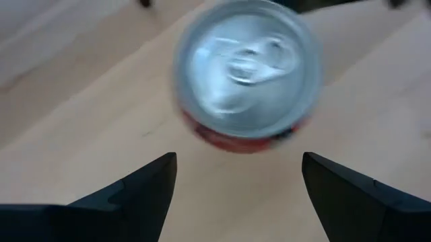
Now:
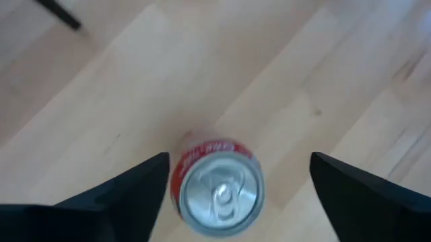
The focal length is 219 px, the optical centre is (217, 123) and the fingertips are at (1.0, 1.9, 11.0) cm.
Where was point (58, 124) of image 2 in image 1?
[107, 98]
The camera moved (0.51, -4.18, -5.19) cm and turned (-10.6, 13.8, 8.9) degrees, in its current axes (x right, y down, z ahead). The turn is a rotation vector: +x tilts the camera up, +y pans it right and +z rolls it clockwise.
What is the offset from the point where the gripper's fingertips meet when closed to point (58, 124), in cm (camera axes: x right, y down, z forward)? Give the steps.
Match in image 1: (107, 98)
Lens distortion: small
Without the rotation = (107, 98) rotated by (10.6, -13.8, -8.9) degrees = (17, 73)
Parallax in y = 73 - 124 = -51 px
Pixels from centre = 73 - 123 = -50 px
Depth = (focal length · move down - pixels from centre · move ahead) / parallax = (219 · (-4.18) - (-50) · (-5.19)) / (-51) = (-915.42 - 259.5) / (-51) = -1174.92 / (-51) = 23.0 cm
Right of the camera ≈ -17.0 cm
Down from the camera ≈ 0.1 cm
Offset = (right, down, depth) - fingertips = (-17.0, 0.1, 23.0) - (1.0, 1.9, 11.0) = (-18.0, -1.8, 12.0) cm
Between the fingers? no
